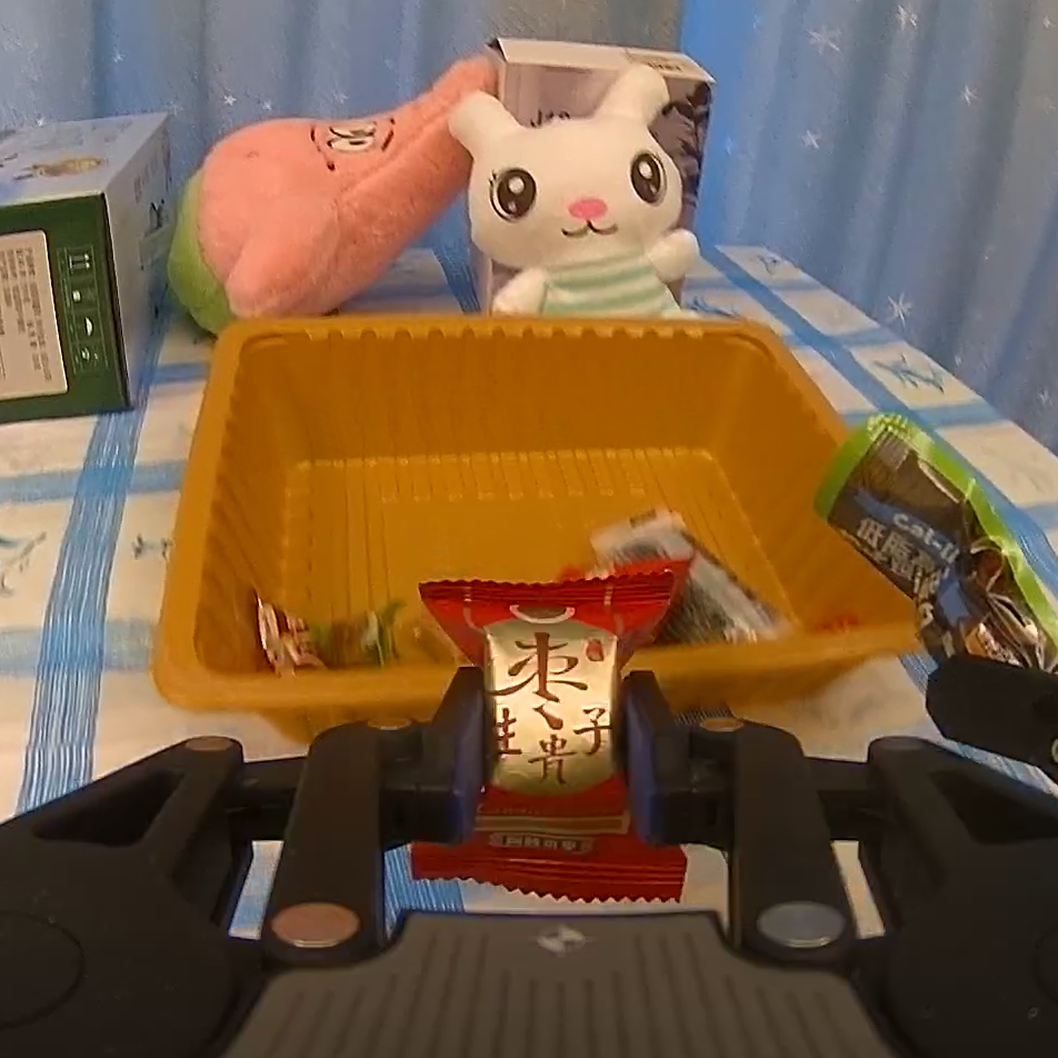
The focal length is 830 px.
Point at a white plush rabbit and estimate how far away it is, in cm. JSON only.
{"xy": [571, 201], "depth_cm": 42.9}
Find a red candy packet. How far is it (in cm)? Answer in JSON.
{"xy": [554, 648], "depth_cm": 14.5}
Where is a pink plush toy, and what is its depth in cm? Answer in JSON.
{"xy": [293, 211], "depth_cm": 44.5}
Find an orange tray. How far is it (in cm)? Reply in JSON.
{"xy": [368, 458], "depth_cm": 39.5}
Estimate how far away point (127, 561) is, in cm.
32.7
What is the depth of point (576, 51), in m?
0.481
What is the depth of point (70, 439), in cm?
39.4
